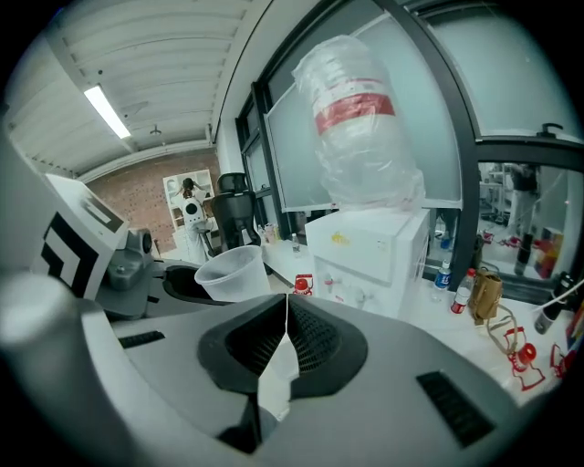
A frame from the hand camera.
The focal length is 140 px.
Q1. How far back from the lens is the dispenser at (370, 255)?
A1. 25.4 centimetres

Q2. Q: distance between the dispenser at (370, 255) and point (291, 258)?
A2. 101.5 centimetres

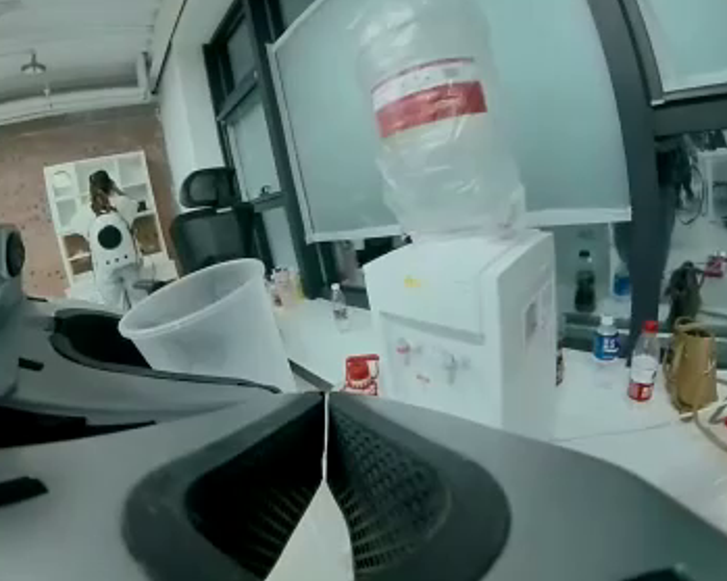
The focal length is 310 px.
Q3. How far back from the lens is point (115, 69)?
A3. 211.9 centimetres

Q4. Q: distance between point (326, 317) and the cup at (201, 327)?
A4. 154.9 centimetres

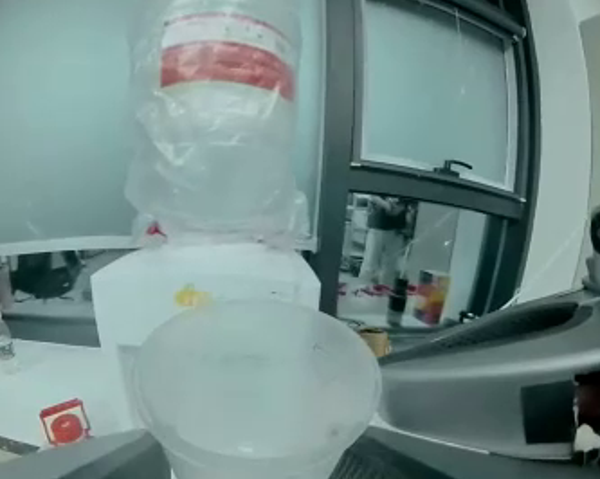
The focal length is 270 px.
Q5. How far back from the lens is point (193, 231)?
A5. 35.3 centimetres

Q6. Q: distance between point (245, 308) and point (418, 346)?
A6. 7.2 centimetres

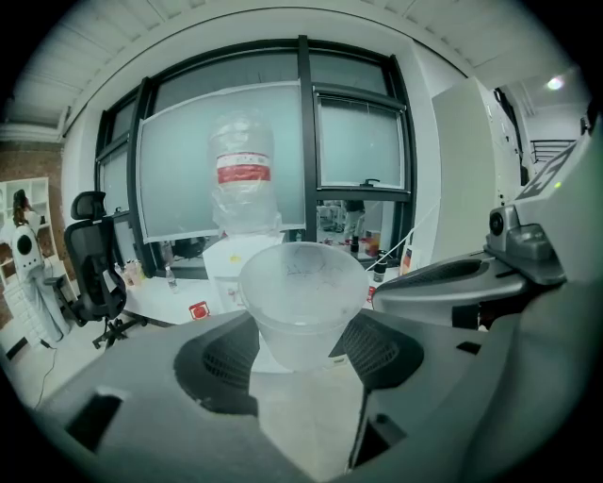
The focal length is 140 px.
Q7. How far back from the lens is the translucent plastic cup at (301, 302)?
A7. 10.7 centimetres

Q8. Q: distance between the translucent plastic cup at (301, 302) and point (417, 306)?
A8. 8.1 centimetres

